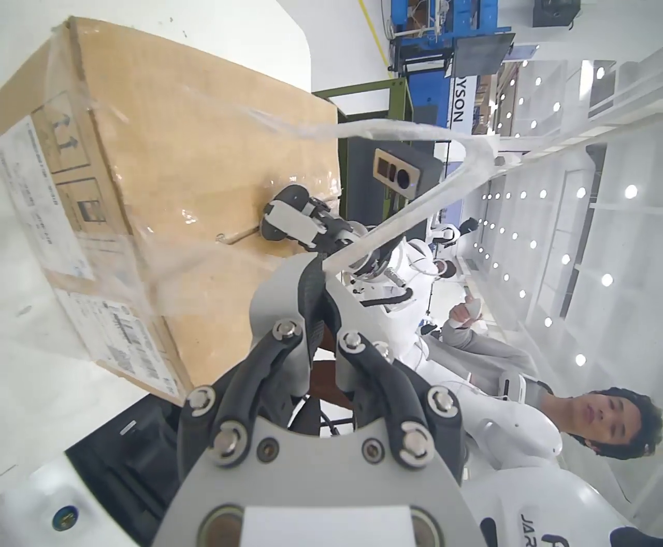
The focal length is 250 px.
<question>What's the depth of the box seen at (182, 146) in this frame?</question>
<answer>13.6 centimeters</answer>
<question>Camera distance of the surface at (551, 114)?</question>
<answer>481.9 centimeters</answer>
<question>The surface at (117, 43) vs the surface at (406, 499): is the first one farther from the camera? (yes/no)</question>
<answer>yes</answer>
